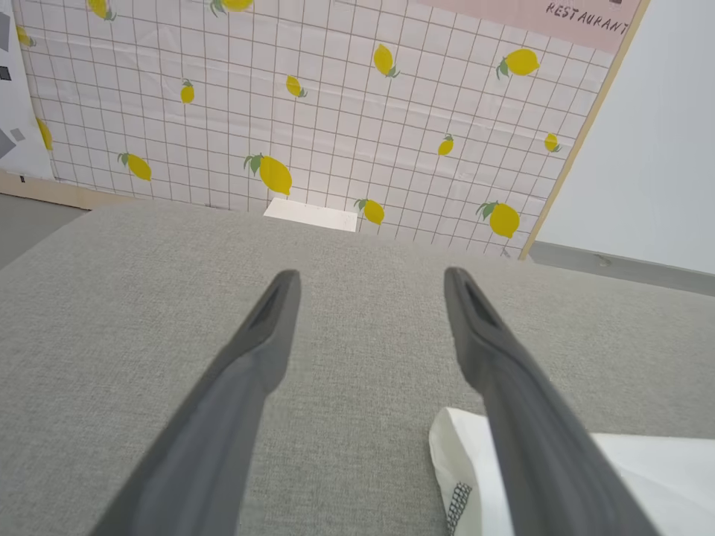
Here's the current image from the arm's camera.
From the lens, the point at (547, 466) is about 0.061 m away.
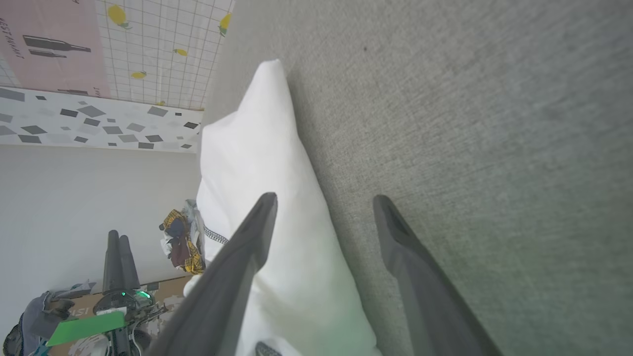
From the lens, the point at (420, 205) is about 0.099 m away.
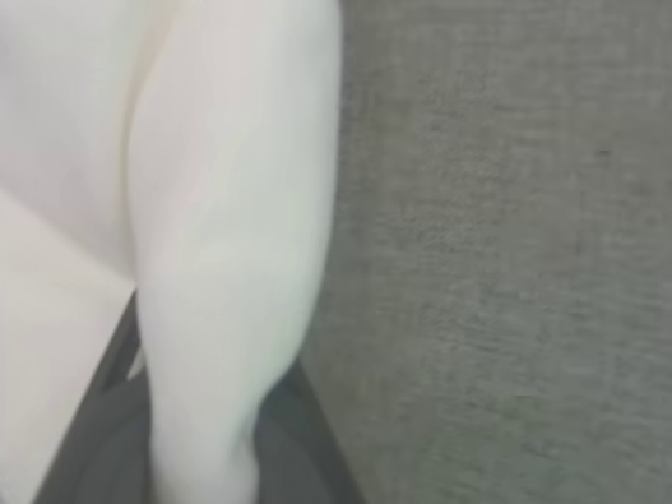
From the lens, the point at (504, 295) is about 0.135 m away.
